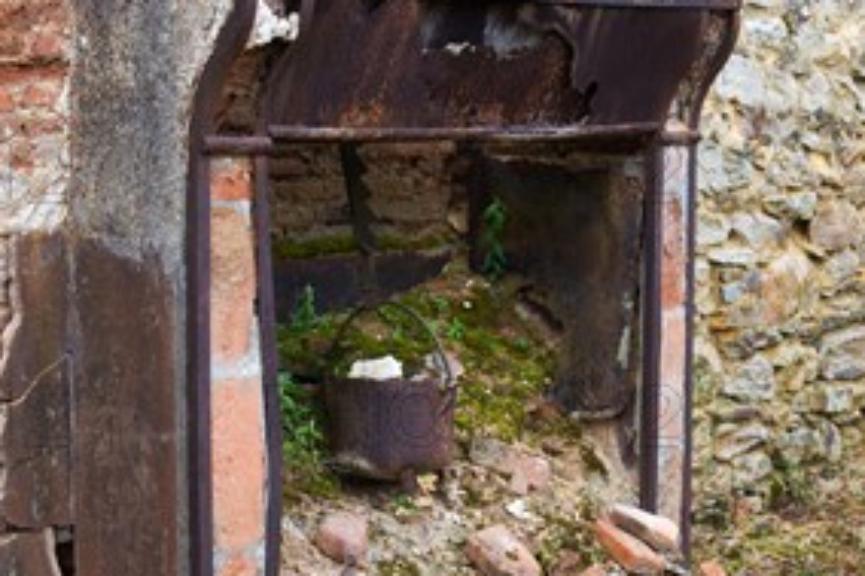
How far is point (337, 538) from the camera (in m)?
4.344
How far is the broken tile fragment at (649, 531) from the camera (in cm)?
496.9
